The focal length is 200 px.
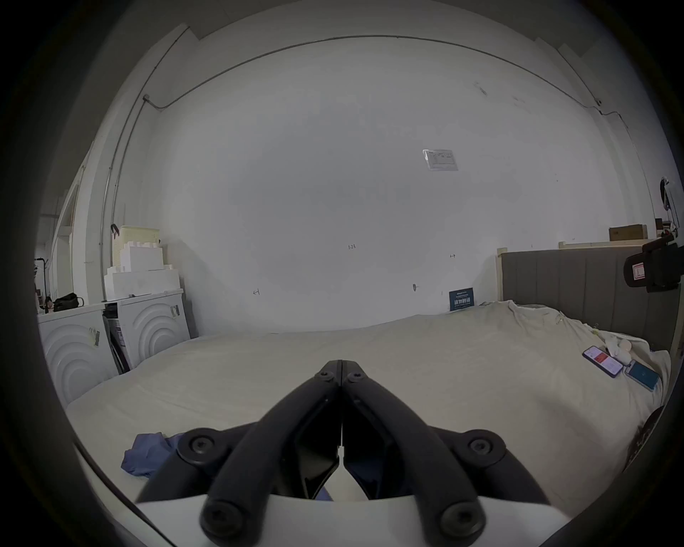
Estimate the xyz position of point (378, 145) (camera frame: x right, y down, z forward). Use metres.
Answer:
(0.230, -0.828, 1.115)

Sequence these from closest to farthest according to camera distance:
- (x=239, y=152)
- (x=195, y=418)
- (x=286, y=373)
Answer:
(x=195, y=418) → (x=286, y=373) → (x=239, y=152)

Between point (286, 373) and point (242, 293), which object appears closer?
point (286, 373)

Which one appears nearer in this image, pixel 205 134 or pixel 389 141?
pixel 389 141

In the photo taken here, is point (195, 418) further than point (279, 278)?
No

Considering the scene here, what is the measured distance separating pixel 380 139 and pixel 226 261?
1.312 meters

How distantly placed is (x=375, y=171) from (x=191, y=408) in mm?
1417

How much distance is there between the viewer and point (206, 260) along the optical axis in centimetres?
125.4

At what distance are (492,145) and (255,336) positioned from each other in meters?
2.114

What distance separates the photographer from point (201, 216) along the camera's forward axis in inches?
48.99

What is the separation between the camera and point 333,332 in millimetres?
1054

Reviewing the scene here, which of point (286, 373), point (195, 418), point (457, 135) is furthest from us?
point (457, 135)

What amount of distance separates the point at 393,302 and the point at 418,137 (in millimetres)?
1099

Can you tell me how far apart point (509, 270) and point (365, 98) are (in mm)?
1500

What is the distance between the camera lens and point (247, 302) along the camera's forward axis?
123.5cm

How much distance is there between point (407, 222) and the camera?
1133 mm

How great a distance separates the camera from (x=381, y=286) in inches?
45.64

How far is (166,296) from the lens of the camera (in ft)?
3.287

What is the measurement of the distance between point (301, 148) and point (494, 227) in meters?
1.387

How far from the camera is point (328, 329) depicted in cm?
119.4

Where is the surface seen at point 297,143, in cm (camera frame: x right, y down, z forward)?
(-30.2, -87.8, 115.7)

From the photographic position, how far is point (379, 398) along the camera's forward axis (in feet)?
0.233

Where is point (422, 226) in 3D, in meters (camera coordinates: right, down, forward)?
(0.478, -0.286, 1.126)
